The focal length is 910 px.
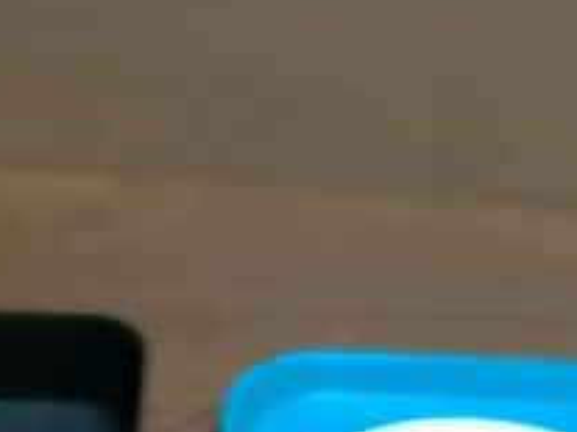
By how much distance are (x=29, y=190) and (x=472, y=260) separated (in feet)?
0.924

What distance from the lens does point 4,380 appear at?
37.9cm

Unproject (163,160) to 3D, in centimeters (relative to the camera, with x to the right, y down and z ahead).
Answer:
(-8.5, -3.7, 62.2)

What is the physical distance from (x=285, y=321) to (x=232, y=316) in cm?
2.7

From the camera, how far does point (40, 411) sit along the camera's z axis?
37.9cm

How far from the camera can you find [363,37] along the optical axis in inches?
23.50

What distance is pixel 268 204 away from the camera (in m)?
0.595

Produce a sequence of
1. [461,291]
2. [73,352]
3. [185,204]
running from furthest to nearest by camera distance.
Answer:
[185,204]
[461,291]
[73,352]

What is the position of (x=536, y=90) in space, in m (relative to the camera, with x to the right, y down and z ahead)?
(0.169, -0.085, 0.619)

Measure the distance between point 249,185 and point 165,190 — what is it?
0.058 meters

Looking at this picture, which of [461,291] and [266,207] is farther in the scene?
[266,207]

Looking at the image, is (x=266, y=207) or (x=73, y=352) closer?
(x=73, y=352)

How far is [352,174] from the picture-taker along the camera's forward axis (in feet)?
2.084

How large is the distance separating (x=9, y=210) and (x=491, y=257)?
296 millimetres

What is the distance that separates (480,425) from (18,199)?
0.338m

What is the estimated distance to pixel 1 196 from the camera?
57.2 cm

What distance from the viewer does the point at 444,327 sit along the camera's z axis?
1.562 feet

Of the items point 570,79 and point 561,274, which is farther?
point 570,79

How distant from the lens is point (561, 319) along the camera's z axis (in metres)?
0.496

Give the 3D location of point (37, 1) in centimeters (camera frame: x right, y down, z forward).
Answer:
(-15.7, -13.4, 57.6)

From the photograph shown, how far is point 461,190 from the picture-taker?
2.114 ft

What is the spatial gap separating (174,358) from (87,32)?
9.92 inches

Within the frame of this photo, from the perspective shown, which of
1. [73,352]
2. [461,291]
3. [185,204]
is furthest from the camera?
[185,204]
